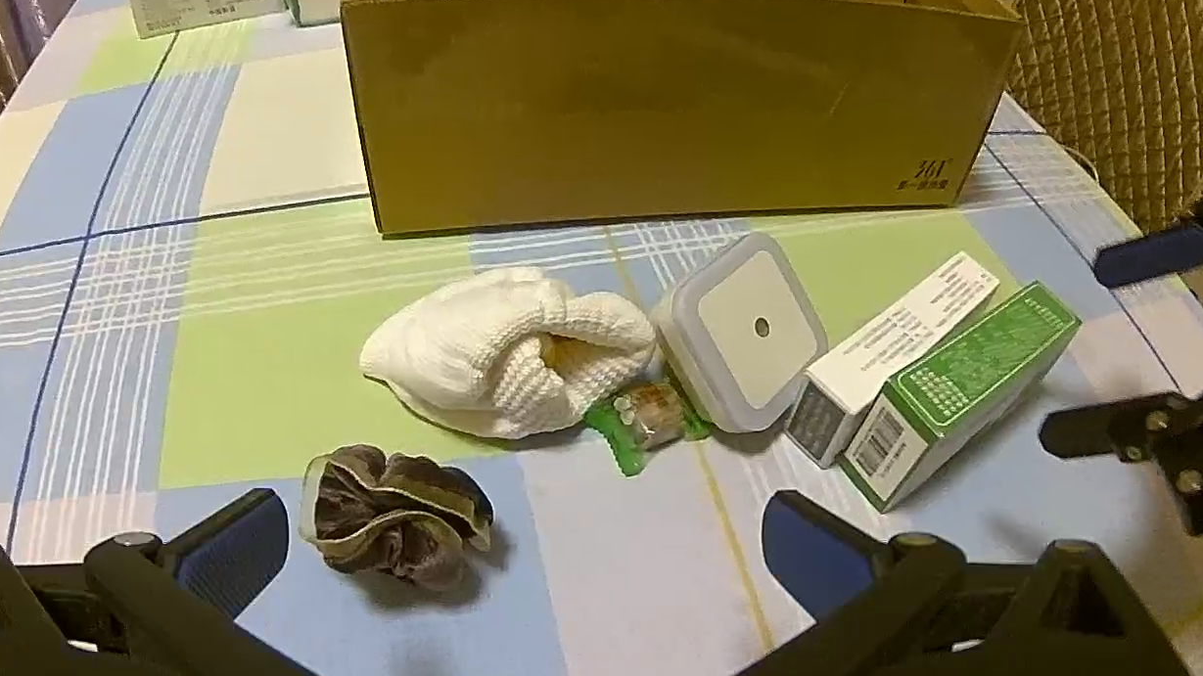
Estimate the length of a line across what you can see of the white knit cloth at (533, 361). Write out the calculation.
Physical size ≈ 9.3 cm
Edge pixels: (395, 314), (615, 390)
Apparent size = √((615 - 395)² + (390 - 314)²) = 233 px
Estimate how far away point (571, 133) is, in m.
0.321
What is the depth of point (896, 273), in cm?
35.0
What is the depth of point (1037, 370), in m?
0.252
